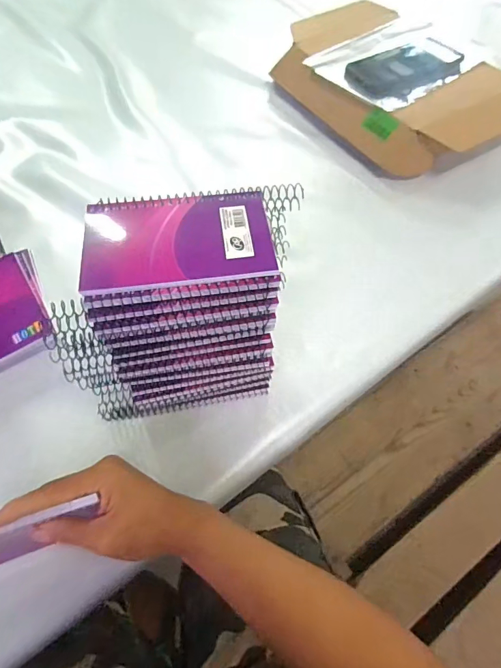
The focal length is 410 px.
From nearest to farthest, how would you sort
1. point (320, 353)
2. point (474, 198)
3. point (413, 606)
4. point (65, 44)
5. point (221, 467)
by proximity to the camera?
point (221, 467), point (320, 353), point (474, 198), point (65, 44), point (413, 606)

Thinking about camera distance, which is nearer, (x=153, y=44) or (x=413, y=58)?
(x=413, y=58)

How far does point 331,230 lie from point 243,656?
485 millimetres

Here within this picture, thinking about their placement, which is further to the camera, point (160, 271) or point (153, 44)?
point (153, 44)

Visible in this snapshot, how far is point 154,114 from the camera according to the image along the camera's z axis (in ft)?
2.20

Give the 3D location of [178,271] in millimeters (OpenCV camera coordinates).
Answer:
(-48, -42, 264)

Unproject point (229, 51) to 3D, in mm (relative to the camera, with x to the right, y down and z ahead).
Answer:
(-43, -582, 803)

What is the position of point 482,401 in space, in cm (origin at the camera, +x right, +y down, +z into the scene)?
(60.0, 17.2, 110.6)

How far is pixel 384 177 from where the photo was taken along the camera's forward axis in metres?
0.59

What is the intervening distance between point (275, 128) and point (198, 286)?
0.50 m

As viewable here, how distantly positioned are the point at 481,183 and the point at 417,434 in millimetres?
676

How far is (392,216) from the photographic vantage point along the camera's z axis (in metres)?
0.56

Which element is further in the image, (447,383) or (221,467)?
(447,383)

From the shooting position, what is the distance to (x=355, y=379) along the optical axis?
435 millimetres

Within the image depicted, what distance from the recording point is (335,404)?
42.3 cm

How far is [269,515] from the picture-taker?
523mm

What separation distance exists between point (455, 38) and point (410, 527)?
1065 mm

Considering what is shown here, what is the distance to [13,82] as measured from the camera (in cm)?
71.8

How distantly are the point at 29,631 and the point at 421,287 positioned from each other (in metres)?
0.51

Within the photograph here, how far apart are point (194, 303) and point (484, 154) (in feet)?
1.81

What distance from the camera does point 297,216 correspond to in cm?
55.8

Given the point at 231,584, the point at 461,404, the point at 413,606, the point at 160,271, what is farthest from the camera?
the point at 461,404

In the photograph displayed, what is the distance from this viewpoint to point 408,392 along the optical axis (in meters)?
1.09
